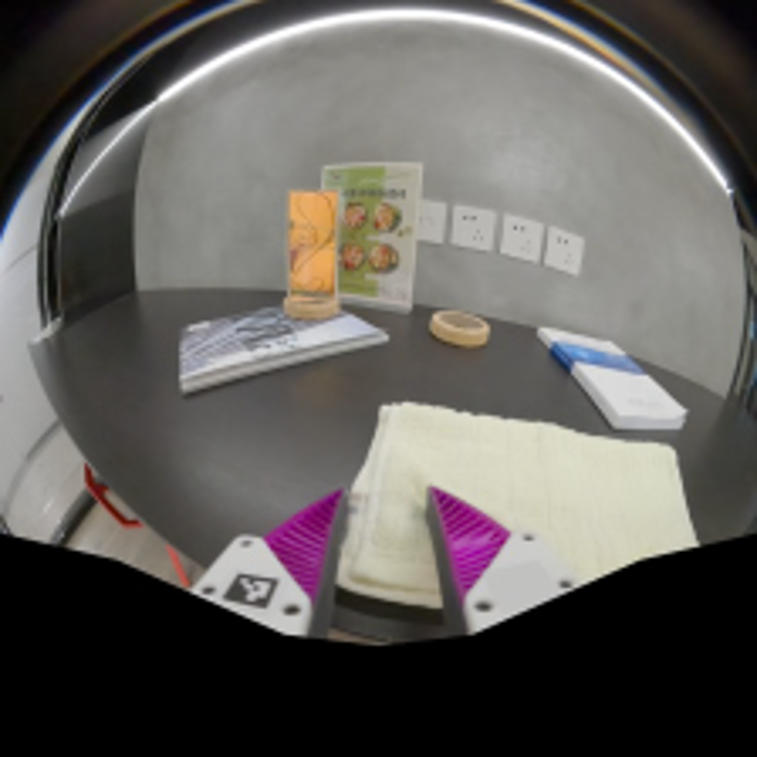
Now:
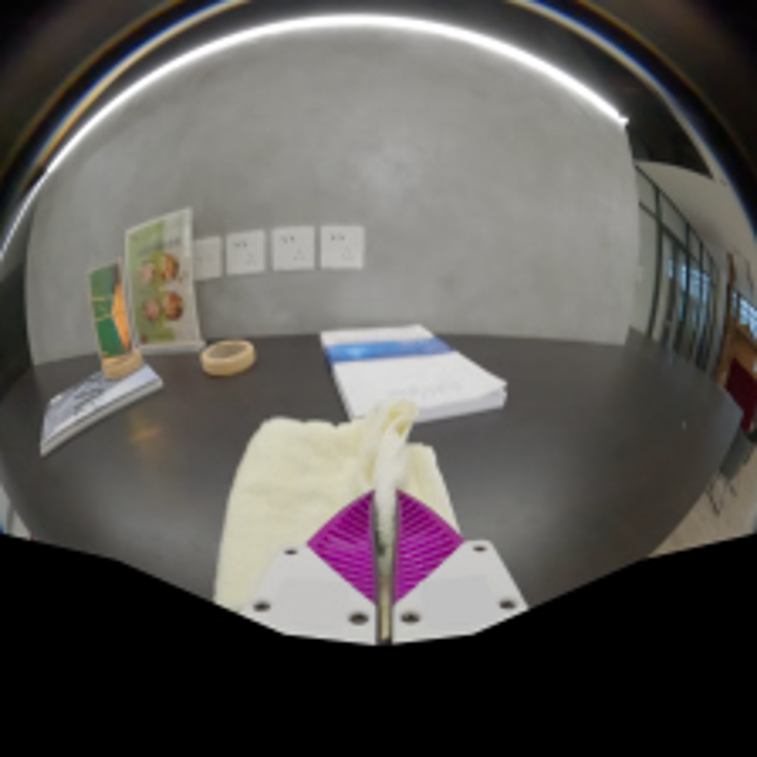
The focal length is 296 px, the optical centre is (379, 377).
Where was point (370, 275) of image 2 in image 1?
[581, 284]
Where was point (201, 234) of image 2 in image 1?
[425, 195]
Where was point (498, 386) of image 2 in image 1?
[681, 413]
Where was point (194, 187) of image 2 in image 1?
[415, 144]
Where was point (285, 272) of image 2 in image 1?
[510, 258]
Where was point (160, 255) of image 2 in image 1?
[376, 202]
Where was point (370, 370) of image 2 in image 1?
[603, 375]
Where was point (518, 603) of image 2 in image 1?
on the gripper
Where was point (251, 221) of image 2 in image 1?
[483, 198]
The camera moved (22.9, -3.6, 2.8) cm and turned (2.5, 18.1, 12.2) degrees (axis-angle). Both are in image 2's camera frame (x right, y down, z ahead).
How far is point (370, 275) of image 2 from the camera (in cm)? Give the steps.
In image 1: (581, 284)
Lens distortion: too large to triangulate
Estimated depth ≈ 58.7 cm
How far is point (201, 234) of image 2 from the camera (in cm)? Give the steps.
In image 1: (425, 195)
Lens distortion: too large to triangulate
Estimated depth ≈ 49.3 cm
